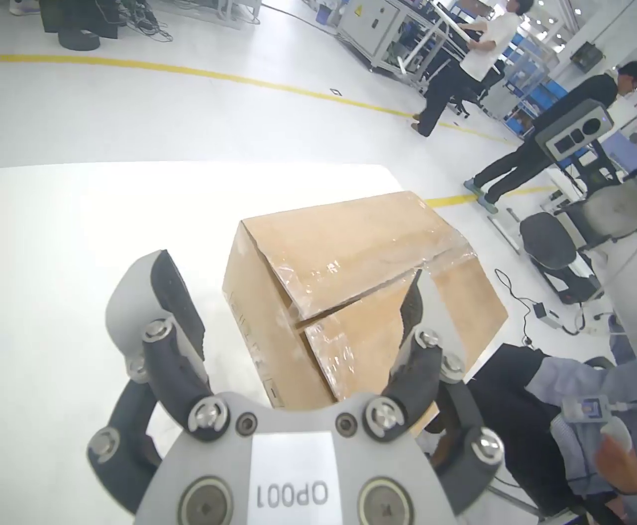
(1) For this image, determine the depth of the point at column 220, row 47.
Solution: Approx. 83.9 in.
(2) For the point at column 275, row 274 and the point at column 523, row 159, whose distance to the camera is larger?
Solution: The point at column 523, row 159.
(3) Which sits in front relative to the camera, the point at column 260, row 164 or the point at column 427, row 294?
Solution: The point at column 427, row 294.
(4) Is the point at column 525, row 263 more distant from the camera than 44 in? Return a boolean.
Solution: True
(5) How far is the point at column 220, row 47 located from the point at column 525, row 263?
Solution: Approx. 147.3 in.
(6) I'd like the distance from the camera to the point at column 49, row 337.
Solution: Approx. 9.8 in.
